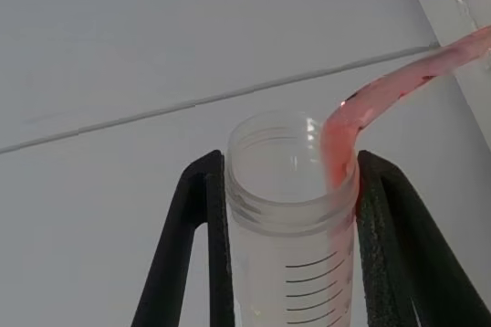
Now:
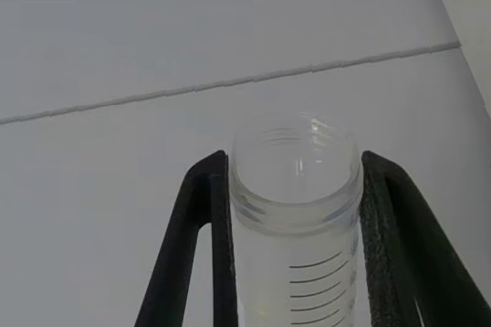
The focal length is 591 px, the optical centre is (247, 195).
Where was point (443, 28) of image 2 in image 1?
[421, 29]
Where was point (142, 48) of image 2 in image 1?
[123, 72]
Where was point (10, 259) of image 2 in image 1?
[1, 290]
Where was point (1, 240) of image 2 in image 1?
out of view
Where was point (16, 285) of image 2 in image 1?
[8, 315]
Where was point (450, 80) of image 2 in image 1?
[434, 81]
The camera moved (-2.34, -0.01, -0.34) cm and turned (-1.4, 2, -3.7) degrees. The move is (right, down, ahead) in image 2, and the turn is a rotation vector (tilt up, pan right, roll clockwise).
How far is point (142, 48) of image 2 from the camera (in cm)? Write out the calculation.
In image 1: (123, 72)
Lens distortion: small
With the camera's turn undone = (123, 72) rotated by (1.4, -2, 3.7) degrees = (109, 47)
Shift in x = 109 - 142 = -33 px
Pixels from centre = 109 - 247 = -138 px
Depth = (focal length * move right - pixels from centre * move ahead) / shift = (591 * (-2.34) - (-138) * (-0.34)) / (-33) = (-1382.94 - 46.92) / (-33) = -1429.86 / (-33) = 43.3 cm
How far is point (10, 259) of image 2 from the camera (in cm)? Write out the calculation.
In image 1: (1, 290)
Lens distortion: small
With the camera's turn undone = (1, 290) rotated by (1.4, -2, 3.7) degrees = (-28, 260)
Shift in x = -28 - 10 = -38 px
Pixels from centre = -28 - 247 = -275 px
Depth = (focal length * move right - pixels from centre * move ahead) / shift = (591 * (-2.34) - (-275) * (-0.34)) / (-38) = (-1382.94 - 93.5) / (-38) = -1476.44 / (-38) = 38.9 cm
